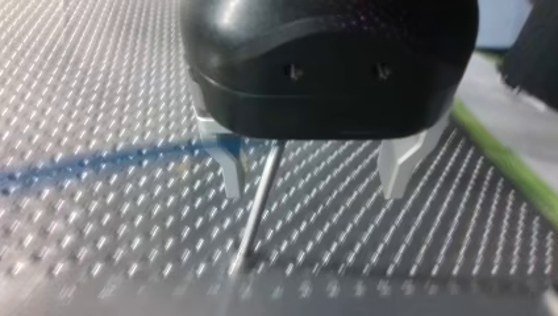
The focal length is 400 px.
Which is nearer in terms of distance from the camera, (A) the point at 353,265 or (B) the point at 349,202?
(A) the point at 353,265

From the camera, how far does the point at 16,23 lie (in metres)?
0.44

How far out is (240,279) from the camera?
10.01 inches

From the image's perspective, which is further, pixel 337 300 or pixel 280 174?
pixel 280 174

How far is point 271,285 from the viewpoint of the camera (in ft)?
0.85

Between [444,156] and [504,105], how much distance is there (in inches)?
11.31

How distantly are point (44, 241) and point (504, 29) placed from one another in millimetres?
1119

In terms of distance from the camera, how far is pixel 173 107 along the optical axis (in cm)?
39.2

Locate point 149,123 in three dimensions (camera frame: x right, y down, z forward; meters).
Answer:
(-0.121, -0.043, 0.361)

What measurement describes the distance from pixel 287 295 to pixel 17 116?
0.842 feet

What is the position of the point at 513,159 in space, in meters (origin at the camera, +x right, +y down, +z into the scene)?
(0.289, -0.013, 0.504)

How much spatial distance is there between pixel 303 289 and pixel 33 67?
1.079ft

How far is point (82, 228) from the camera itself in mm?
254

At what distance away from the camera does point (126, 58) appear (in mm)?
446

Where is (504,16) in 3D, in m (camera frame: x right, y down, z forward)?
(0.570, -0.397, 1.033)

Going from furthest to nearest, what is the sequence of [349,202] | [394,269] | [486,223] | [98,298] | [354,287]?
[486,223], [349,202], [394,269], [354,287], [98,298]

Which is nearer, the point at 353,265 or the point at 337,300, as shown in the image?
the point at 337,300

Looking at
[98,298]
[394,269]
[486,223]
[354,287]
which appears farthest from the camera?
[486,223]

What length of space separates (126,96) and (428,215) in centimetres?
30.4

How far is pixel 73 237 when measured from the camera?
0.25 metres

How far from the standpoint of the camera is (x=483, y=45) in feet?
3.22

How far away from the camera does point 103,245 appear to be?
248mm

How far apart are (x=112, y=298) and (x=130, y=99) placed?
0.716ft
